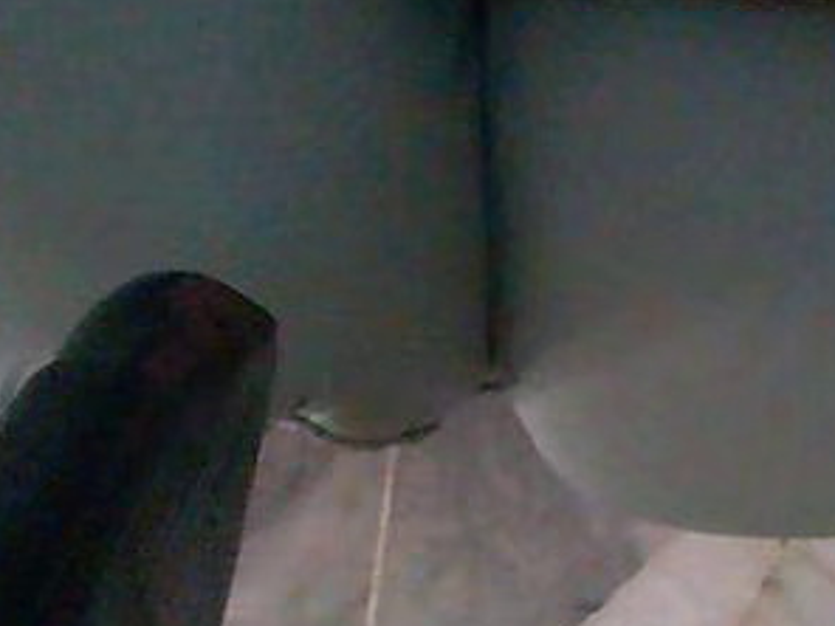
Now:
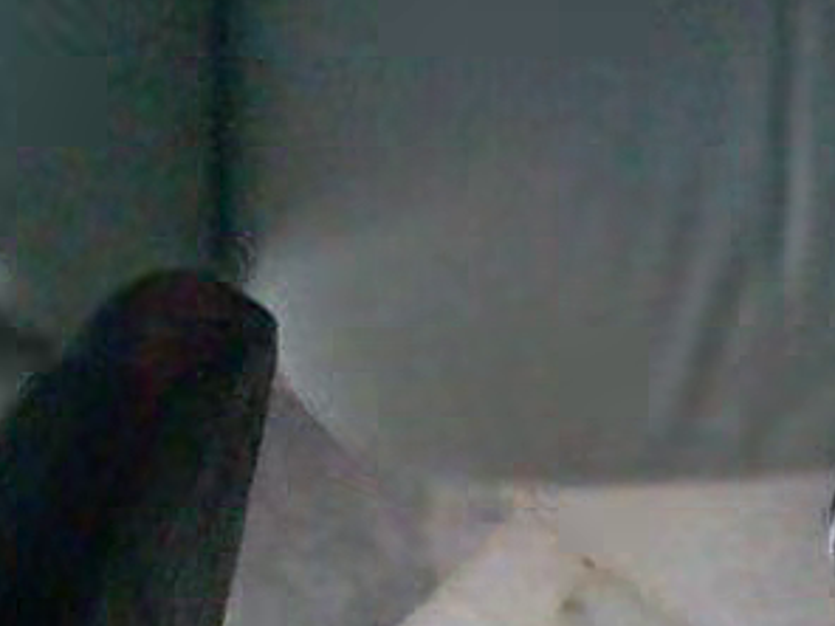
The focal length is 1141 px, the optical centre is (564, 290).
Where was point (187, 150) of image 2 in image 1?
[470, 291]
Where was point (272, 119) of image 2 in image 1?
[539, 256]
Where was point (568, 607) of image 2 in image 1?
[767, 585]
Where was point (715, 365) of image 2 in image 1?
out of view
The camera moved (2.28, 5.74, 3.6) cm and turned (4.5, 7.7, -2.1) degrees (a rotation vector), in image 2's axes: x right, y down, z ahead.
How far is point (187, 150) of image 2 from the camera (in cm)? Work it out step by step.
Same point in image 1: (470, 291)
Lens distortion: small
Without the rotation = (470, 291) rotated by (-4.5, -7.7, 2.1) degrees = (311, 375)
Parallax in y = 375 − 150 = 225 px
Pixels from centre = 375 − 290 = 85 px
Depth = (focal length × move down − pixels from centre × move ahead) ÷ parallax = (1141 × 5.74 − 85 × 3.6) ÷ 225 = (6549.34 − 306) ÷ 225 = 6243.34 ÷ 225 = 27.7 cm
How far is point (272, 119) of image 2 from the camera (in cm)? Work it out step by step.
Same point in image 1: (539, 256)
Lens distortion: small
Without the rotation = (539, 256) rotated by (-4.5, -7.7, 2.1) degrees = (384, 342)
Parallax in y = 342 − 119 = 223 px
Pixels from centre = 342 − 290 = 52 px
Depth = (focal length × move down − pixels from centre × move ahead) ÷ parallax = (1141 × 5.74 − 52 × 3.6) ÷ 223 = (6549.34 − 187.2) ÷ 223 = 6362.14 ÷ 223 = 28.5 cm
